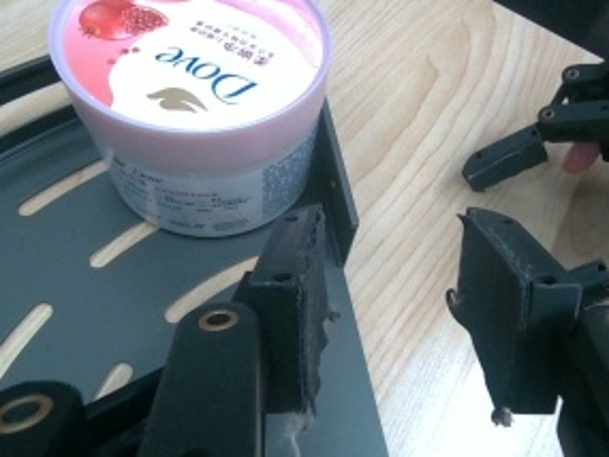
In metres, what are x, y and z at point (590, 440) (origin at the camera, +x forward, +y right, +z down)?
(0.062, 0.041, 0.030)

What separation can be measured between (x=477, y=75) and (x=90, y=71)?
22.3 centimetres

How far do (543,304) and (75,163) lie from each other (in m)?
0.211

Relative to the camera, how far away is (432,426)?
17.6 cm

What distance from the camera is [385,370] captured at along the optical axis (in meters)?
0.185

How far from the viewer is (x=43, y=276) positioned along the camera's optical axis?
0.193 meters

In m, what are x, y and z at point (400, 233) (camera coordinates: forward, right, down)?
(0.218, 0.046, 0.003)

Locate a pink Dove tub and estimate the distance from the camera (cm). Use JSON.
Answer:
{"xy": [191, 92], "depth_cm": 15.6}

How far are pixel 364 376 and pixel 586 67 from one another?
0.174m

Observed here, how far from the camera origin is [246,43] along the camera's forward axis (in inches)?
6.66

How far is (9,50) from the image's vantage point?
0.255m

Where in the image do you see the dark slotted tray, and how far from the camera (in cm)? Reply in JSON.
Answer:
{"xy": [16, 295], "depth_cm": 18.9}

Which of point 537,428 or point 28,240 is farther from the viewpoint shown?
point 28,240

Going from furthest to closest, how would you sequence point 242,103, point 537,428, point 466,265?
point 537,428 → point 242,103 → point 466,265

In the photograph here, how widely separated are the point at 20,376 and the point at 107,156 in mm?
85

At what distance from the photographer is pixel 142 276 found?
0.197 m

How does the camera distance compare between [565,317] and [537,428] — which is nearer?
[565,317]

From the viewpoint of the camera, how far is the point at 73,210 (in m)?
0.209

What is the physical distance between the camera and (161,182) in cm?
17.2
